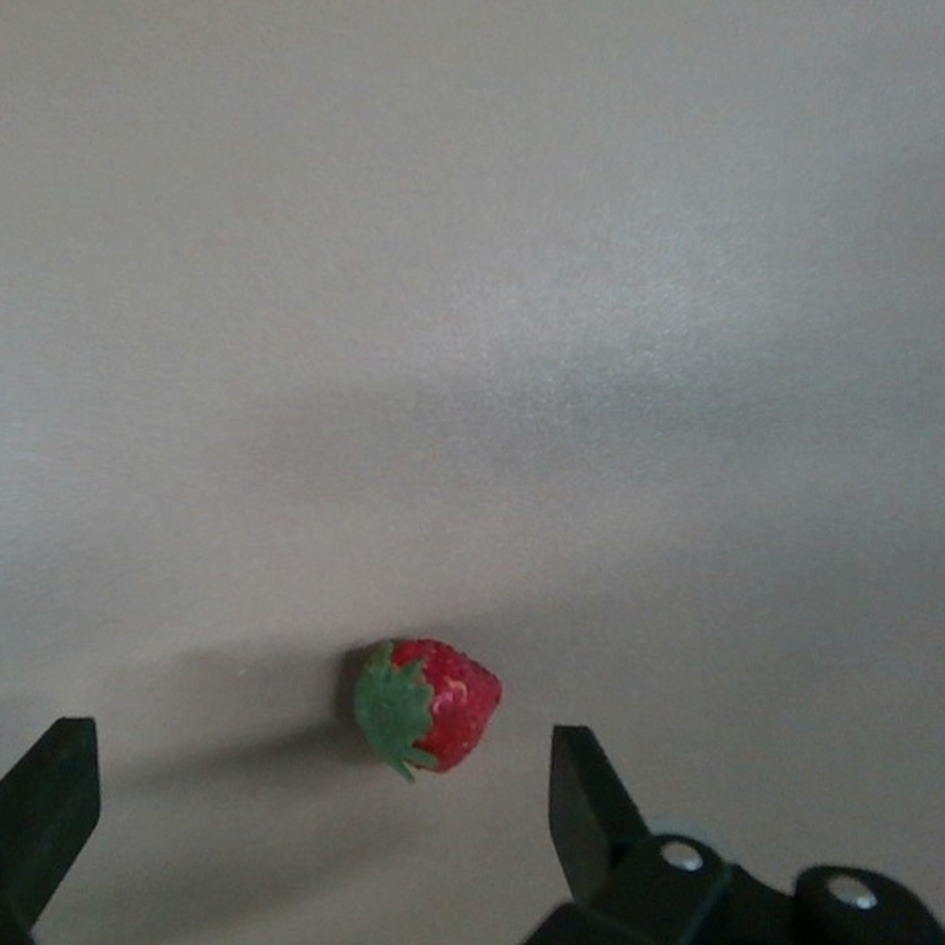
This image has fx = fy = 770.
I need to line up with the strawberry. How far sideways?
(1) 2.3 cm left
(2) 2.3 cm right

2

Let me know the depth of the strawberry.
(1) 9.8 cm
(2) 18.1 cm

2

